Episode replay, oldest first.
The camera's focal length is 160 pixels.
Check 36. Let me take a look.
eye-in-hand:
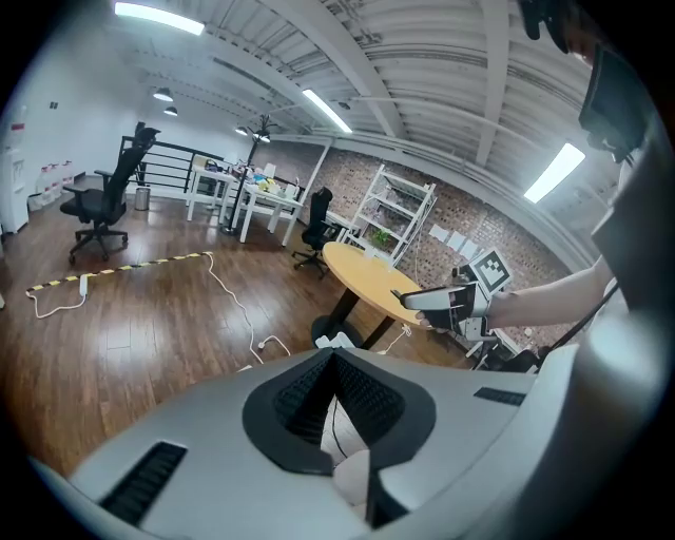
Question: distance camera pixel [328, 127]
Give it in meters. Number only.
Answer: 3.33

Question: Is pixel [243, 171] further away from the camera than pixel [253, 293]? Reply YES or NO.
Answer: YES

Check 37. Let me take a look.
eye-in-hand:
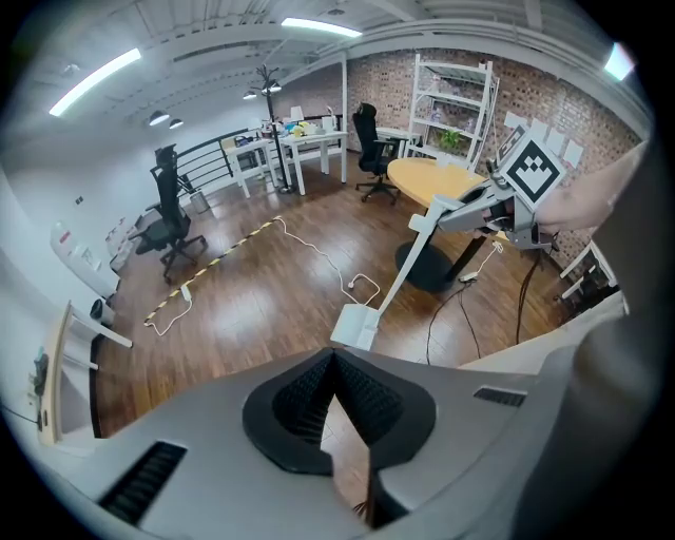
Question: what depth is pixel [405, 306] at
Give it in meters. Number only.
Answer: 1.04

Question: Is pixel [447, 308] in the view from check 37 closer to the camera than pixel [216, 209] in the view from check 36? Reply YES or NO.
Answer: YES

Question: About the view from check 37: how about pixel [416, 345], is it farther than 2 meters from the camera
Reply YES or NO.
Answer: NO

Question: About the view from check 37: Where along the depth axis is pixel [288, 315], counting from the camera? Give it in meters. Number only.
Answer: 1.03

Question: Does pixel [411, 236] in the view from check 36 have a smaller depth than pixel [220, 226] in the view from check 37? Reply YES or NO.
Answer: NO

